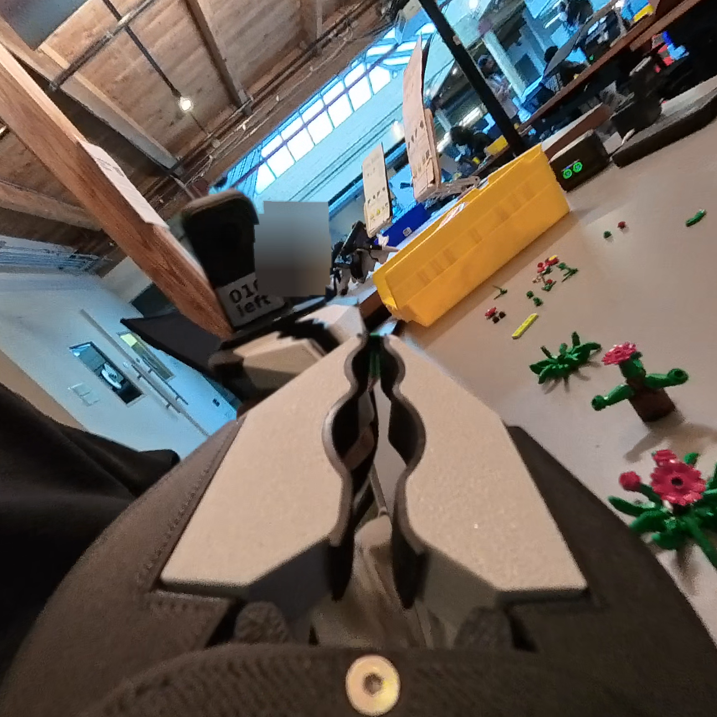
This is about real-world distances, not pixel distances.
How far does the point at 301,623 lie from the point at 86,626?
4.0cm

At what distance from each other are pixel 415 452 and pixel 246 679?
0.190ft

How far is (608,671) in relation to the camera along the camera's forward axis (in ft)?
0.17

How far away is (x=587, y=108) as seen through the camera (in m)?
3.17

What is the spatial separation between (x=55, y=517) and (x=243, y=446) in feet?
0.76

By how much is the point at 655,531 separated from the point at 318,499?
0.474 feet

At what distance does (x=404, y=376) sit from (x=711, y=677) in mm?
76

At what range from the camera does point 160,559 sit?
6.7 centimetres

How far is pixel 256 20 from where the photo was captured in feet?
16.54

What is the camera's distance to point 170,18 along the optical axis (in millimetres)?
4170

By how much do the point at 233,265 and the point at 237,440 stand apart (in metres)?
0.22

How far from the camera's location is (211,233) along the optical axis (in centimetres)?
27.5

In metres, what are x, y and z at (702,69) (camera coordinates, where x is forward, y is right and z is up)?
(2.161, 1.672, 1.391)

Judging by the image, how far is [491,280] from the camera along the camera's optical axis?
0.62 metres

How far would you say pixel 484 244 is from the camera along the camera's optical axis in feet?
2.08

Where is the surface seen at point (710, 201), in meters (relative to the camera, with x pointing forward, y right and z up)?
(0.354, 0.284, 0.125)

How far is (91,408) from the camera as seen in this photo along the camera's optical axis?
4245mm

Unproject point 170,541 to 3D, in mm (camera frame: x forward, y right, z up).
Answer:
(70, -29, -29)
